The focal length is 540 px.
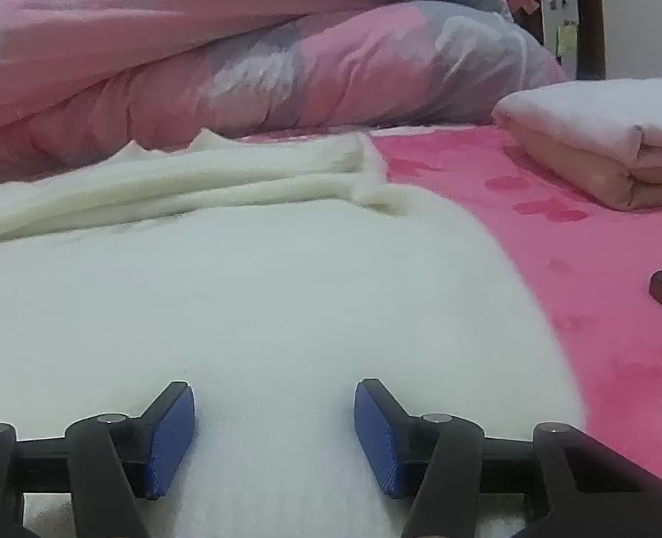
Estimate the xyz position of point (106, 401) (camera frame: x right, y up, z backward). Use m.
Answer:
(-0.061, -0.037, -0.135)

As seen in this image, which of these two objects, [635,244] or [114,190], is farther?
[114,190]

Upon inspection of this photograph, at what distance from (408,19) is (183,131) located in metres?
0.379

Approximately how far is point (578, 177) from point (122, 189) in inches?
14.24

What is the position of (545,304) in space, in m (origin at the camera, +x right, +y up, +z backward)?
(0.090, -0.015, -0.211)

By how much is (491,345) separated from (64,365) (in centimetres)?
13.2

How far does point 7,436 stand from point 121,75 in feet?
2.319

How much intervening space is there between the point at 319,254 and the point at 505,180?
0.270m

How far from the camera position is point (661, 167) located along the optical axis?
13.46 inches

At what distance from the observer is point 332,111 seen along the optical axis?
0.744 metres

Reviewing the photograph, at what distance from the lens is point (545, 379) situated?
134mm

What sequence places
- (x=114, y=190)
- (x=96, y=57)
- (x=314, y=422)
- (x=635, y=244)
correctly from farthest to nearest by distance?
(x=96, y=57) > (x=114, y=190) > (x=635, y=244) > (x=314, y=422)

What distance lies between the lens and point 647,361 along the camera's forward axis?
0.534ft

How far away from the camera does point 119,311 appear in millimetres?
191

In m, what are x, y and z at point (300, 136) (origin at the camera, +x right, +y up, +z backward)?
(-0.040, 0.182, -0.724)

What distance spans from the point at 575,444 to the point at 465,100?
765mm

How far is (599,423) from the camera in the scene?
135 mm

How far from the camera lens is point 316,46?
2.350 feet

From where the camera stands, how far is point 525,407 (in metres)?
0.123

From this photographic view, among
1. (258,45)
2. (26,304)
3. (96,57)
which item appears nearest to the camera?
(26,304)

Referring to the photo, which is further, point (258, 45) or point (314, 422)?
point (258, 45)

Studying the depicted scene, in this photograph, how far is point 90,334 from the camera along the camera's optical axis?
0.570ft

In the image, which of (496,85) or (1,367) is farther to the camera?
(496,85)
